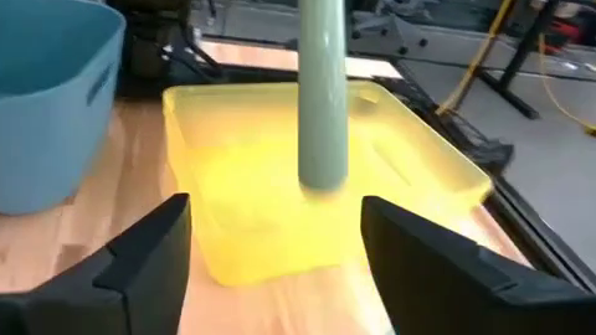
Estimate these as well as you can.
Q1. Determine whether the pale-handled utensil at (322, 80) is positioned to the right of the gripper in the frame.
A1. Yes.

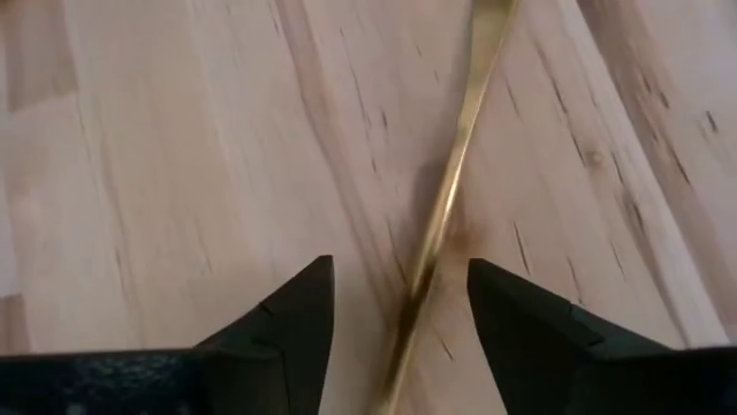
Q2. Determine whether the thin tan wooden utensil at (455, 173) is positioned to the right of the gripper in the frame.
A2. Yes.

